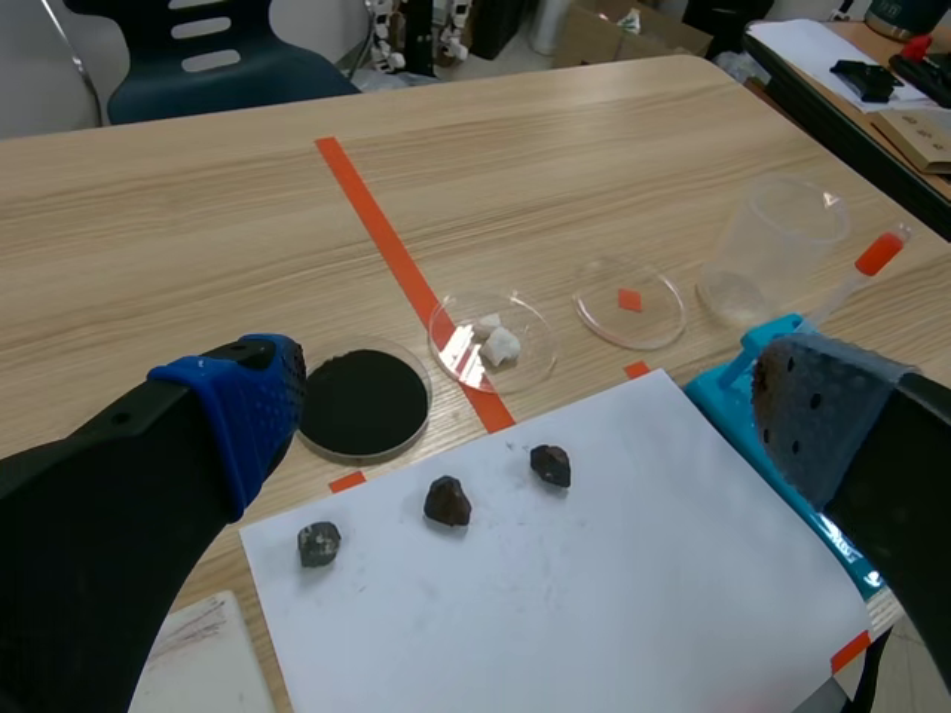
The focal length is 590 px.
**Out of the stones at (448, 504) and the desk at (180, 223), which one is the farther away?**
the desk

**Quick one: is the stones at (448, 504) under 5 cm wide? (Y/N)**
Y

